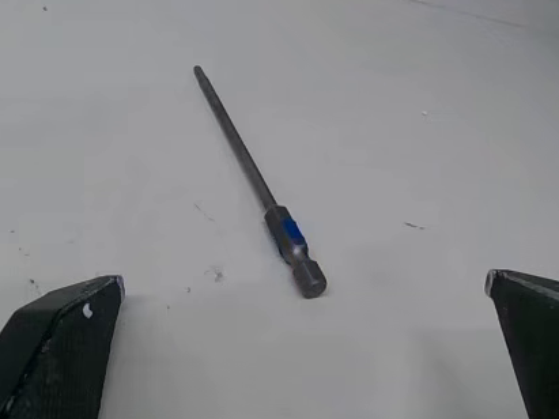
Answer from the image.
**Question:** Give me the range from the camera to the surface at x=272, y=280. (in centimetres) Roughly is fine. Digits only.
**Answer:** 13

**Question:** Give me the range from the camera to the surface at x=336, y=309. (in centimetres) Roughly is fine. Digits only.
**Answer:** 14

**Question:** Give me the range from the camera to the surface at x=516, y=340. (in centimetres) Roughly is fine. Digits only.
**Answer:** 9

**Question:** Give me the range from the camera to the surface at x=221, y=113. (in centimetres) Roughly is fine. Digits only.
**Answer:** 17

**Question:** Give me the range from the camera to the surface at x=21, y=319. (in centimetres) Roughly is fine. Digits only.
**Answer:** 7

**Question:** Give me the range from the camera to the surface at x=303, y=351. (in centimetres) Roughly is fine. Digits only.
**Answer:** 12

